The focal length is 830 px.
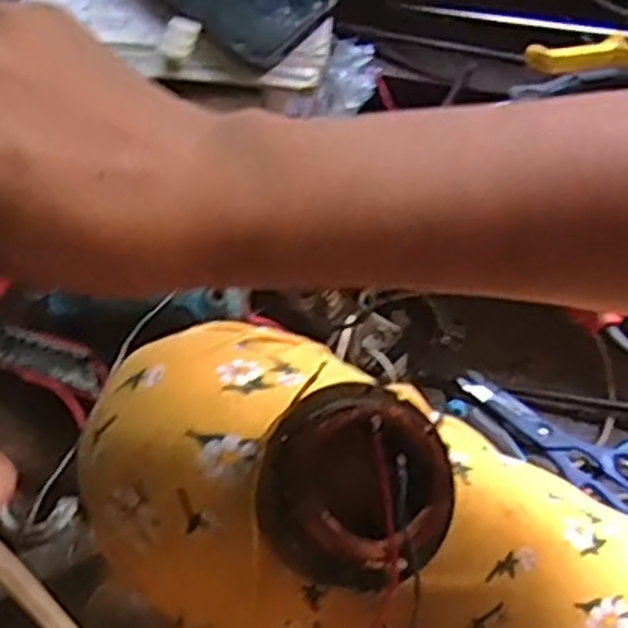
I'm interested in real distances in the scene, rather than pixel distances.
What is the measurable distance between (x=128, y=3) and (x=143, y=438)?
0.36 metres

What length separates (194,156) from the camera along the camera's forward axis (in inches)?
9.07

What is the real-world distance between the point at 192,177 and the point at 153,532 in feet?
0.60

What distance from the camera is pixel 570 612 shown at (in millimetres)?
365

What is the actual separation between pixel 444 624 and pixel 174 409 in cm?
14.6

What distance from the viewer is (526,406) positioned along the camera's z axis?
2.548 ft

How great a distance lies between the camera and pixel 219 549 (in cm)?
34.9

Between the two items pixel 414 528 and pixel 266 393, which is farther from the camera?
pixel 266 393

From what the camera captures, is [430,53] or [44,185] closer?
[44,185]

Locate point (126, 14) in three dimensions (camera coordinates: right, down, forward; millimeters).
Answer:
(-132, -211, 579)

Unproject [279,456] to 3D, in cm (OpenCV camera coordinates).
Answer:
(-1.3, 5.3, 31.1)

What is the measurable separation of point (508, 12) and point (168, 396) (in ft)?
1.92

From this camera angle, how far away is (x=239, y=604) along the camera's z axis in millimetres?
365

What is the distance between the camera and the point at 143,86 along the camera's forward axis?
0.24 metres

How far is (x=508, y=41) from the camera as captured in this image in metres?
0.79

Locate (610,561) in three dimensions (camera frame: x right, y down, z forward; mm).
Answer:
(135, 113, 383)

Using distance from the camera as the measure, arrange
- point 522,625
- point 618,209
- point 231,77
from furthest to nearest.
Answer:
point 231,77, point 522,625, point 618,209

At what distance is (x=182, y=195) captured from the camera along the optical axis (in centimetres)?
22.7

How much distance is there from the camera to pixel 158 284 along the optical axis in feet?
0.80

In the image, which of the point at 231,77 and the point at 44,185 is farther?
the point at 231,77

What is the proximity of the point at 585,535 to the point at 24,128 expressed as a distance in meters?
0.30

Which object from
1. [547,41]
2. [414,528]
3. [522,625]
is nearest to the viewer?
[414,528]

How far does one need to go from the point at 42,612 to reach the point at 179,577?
121 mm
